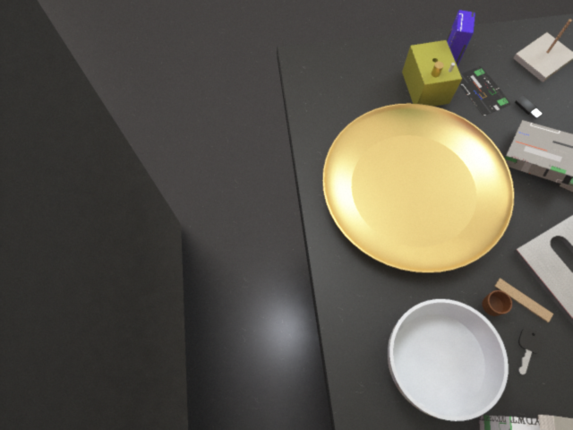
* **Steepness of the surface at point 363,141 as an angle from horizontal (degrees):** 22
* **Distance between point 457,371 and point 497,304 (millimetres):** 107
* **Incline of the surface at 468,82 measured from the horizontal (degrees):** 0
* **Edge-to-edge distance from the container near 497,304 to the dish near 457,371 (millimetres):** 26
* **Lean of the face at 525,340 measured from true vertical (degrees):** 89
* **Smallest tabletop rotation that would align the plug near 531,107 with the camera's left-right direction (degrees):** 55
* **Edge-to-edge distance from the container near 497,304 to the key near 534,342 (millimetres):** 31
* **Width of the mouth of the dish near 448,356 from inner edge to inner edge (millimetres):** 129
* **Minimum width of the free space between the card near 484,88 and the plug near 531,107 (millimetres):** 5
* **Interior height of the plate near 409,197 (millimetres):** 23
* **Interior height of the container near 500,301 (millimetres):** 22
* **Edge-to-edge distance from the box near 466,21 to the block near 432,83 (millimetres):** 7
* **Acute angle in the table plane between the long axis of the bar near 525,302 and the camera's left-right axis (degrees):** 39
